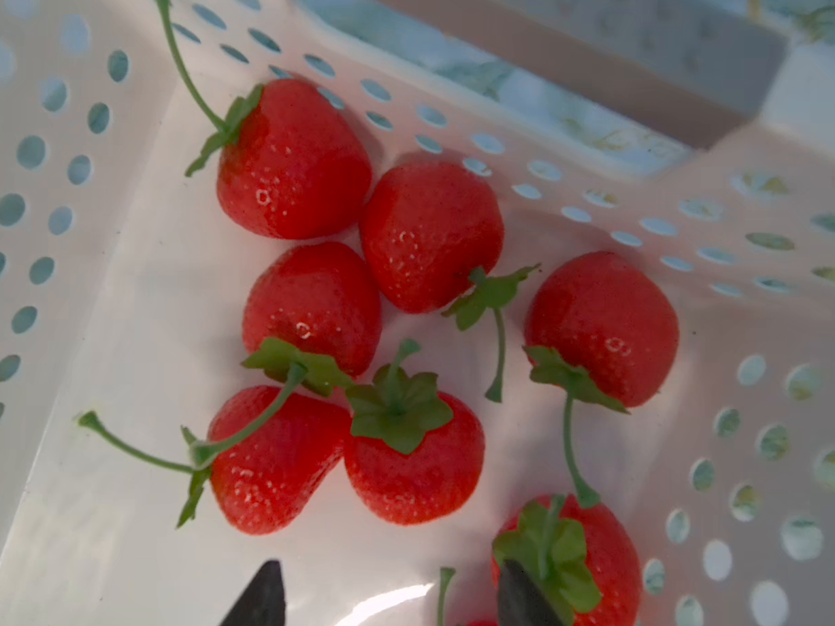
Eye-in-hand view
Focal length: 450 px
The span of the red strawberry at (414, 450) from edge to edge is 3.6 centimetres.
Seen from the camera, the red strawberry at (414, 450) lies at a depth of 11.6 centimetres.
